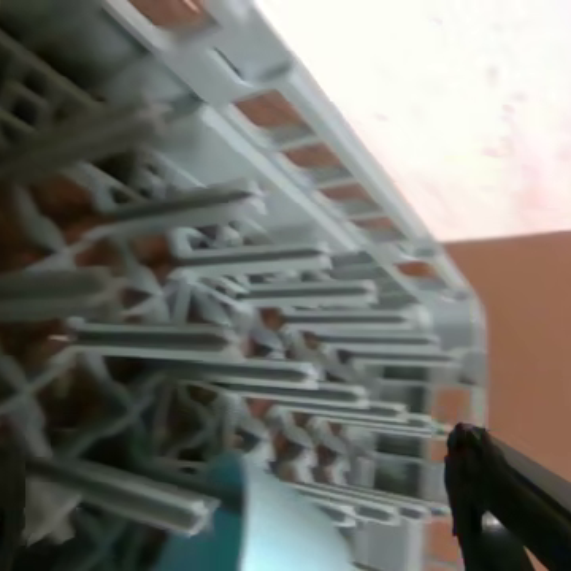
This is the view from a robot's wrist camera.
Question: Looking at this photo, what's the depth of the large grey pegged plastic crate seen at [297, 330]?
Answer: 349 mm

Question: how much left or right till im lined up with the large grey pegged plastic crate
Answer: 48 mm right

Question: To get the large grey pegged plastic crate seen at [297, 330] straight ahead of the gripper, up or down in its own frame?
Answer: down

